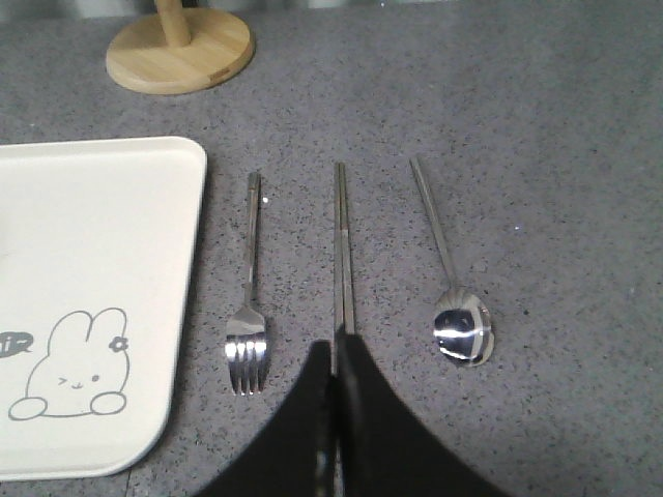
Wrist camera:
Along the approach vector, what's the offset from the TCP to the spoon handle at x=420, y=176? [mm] 298 mm.
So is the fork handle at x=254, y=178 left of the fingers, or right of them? Left.
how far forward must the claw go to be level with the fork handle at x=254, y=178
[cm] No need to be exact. 30 cm.
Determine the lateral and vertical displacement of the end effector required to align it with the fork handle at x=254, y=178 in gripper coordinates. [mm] Left by 65 mm / down by 29 mm.
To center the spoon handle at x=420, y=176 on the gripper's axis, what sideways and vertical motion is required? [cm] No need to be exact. Right by 7 cm / down by 3 cm.
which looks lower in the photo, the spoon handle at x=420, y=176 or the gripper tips The gripper tips.
